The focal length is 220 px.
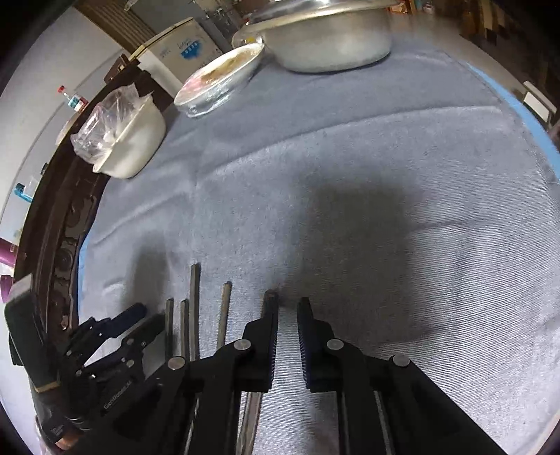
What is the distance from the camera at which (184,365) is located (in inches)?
2.54

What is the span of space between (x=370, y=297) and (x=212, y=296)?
11.8 cm

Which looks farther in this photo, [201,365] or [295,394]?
[295,394]

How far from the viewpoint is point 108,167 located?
266 millimetres

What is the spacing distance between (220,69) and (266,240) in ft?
1.26

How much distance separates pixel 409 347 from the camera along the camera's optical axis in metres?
0.10

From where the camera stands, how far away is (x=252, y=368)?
0.231ft

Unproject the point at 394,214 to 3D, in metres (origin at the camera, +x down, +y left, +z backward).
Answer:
(-0.021, -0.073, -0.128)

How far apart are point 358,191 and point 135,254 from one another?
267mm

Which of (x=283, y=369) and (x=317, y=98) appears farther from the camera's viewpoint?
(x=317, y=98)

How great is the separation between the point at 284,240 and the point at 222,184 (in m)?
0.10

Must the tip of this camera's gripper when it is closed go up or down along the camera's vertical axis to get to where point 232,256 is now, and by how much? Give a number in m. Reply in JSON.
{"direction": "up", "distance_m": 0.029}

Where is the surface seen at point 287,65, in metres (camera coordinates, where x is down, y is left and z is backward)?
(-0.248, -0.005, -0.216)

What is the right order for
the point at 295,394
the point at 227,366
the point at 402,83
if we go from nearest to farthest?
1. the point at 227,366
2. the point at 295,394
3. the point at 402,83

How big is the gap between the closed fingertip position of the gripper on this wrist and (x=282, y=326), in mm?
17

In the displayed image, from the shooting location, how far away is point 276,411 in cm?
11.6

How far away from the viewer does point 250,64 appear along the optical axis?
0.816ft

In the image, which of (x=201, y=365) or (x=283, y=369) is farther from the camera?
(x=283, y=369)

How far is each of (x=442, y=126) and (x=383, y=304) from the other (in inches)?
6.32

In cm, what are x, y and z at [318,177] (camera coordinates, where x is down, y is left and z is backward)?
(-5.3, -2.7, -15.9)

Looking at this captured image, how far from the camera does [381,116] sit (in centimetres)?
15.4

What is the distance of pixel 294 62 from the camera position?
7.97 inches

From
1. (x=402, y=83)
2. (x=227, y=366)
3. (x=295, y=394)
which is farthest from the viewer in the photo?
(x=402, y=83)

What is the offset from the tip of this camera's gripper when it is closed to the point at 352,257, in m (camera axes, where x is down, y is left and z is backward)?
(-0.030, -0.042, -0.002)

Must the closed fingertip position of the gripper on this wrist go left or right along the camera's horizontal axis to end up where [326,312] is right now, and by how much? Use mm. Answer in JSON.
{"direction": "right", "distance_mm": 25}

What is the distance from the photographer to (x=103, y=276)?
27.0 centimetres

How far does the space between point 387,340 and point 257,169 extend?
0.17 metres
